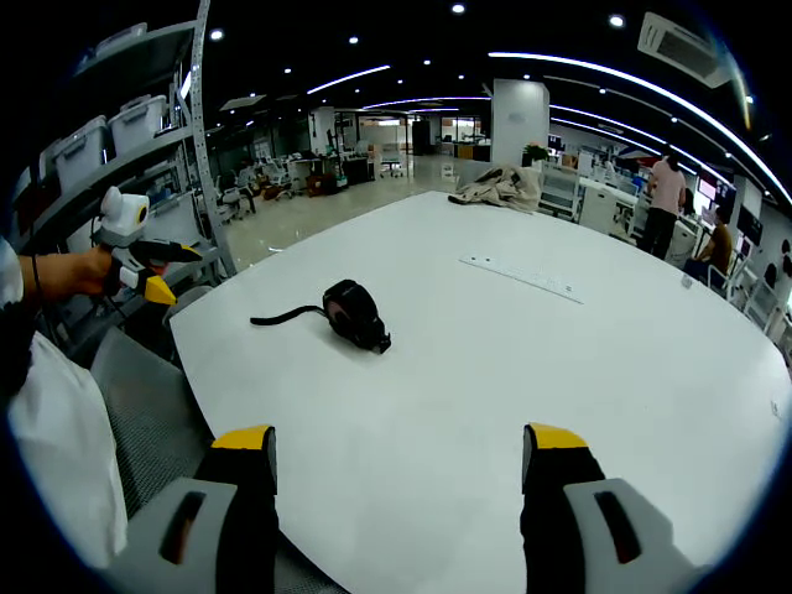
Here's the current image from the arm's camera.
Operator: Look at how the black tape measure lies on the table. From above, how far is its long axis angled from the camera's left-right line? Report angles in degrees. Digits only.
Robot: 10
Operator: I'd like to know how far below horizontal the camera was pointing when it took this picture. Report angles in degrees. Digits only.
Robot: 35
